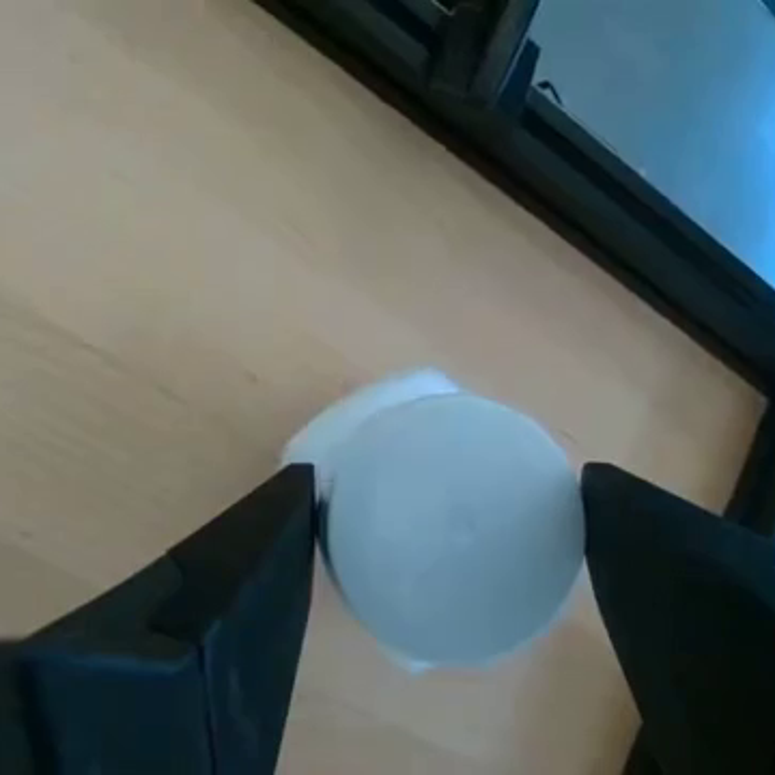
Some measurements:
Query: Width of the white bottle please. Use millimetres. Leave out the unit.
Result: 37
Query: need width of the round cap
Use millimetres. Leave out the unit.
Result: 37
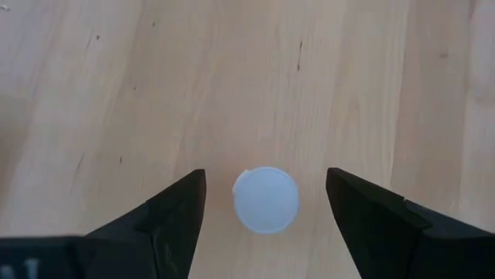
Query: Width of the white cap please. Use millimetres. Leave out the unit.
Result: 26
